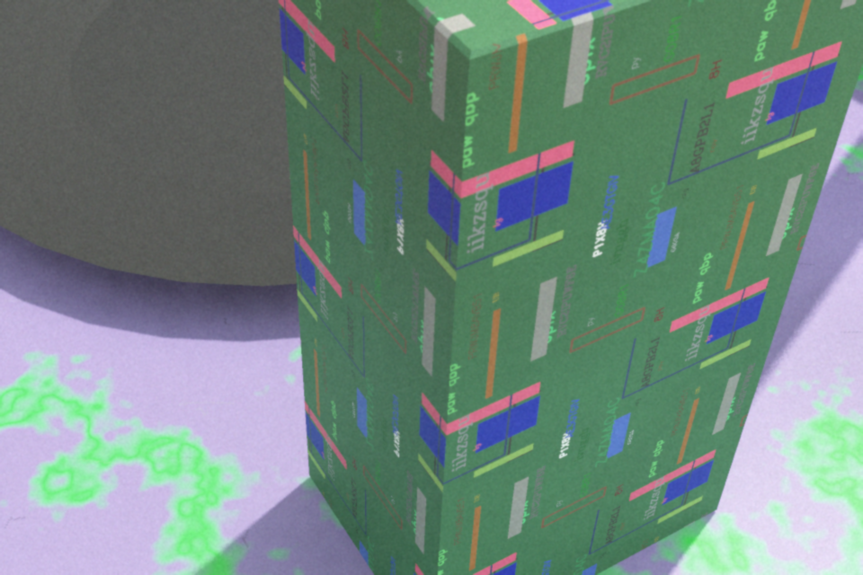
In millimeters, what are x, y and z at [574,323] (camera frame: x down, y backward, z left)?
(7, -236, -27)

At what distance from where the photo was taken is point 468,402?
23.4 centimetres

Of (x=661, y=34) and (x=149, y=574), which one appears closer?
(x=661, y=34)

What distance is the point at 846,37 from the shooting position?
0.734 ft

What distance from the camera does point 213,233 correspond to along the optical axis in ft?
1.268

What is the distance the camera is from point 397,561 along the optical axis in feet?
0.961

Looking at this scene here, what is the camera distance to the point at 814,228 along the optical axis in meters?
0.415

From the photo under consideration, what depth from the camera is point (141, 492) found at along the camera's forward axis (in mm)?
331

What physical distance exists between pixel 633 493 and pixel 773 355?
0.320 ft

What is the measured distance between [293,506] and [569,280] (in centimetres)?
13.4

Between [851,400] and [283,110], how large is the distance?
21.5 cm

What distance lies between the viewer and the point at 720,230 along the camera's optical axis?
0.796 ft

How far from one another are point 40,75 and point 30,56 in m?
0.012

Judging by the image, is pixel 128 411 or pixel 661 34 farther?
pixel 128 411

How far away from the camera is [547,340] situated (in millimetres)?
235

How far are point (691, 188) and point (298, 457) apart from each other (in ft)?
0.508

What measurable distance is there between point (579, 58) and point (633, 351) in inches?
3.27

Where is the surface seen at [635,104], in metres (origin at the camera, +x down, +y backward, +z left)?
(-0.030, -0.204, -0.033)

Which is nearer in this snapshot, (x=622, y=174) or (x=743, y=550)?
(x=622, y=174)

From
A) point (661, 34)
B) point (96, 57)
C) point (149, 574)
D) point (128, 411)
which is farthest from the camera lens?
point (96, 57)

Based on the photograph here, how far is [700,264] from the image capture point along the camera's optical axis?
247mm

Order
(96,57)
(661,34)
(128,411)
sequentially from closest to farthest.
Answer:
(661,34), (128,411), (96,57)

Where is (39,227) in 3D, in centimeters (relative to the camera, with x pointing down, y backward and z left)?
(-1.8, -37.9, 11.9)
